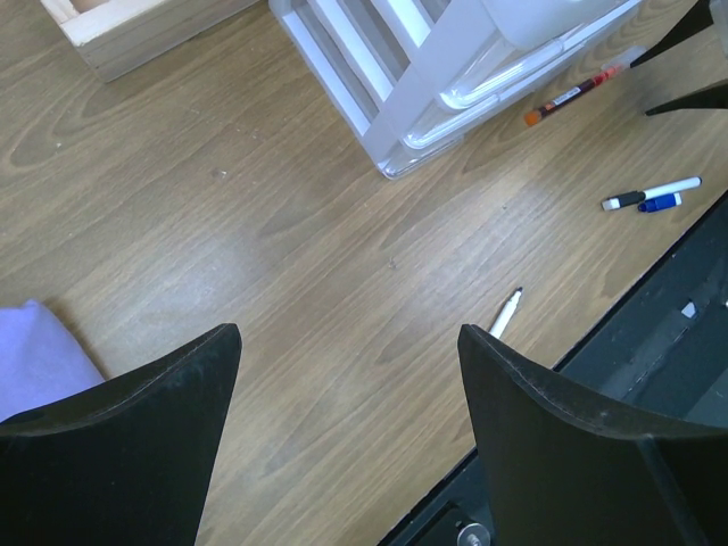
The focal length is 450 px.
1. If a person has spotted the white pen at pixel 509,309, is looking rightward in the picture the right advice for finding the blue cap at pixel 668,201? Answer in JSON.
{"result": "yes"}
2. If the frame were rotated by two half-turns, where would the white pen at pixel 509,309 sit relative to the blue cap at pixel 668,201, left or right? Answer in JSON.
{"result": "left"}
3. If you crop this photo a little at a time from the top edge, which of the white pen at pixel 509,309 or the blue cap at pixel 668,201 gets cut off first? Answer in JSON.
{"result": "the blue cap"}
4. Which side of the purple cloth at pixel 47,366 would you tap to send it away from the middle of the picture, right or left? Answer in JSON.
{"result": "right"}
